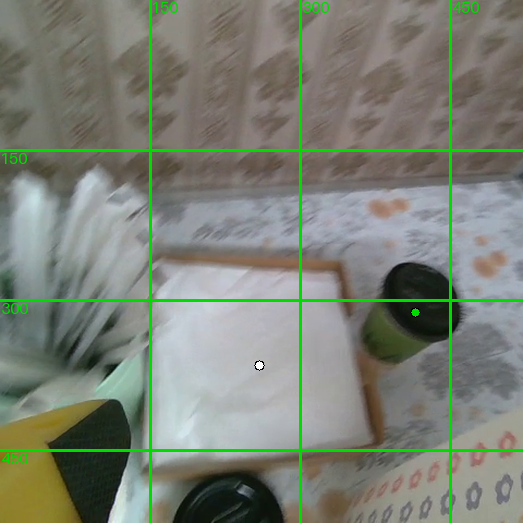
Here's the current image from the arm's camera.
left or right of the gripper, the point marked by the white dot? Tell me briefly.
My answer: left.
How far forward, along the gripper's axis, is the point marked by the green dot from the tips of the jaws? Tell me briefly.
27.2 centimeters more.
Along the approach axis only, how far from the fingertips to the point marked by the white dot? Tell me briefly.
It's 25.6 centimeters.
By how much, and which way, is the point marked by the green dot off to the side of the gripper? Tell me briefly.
8.2 centimeters right or so.
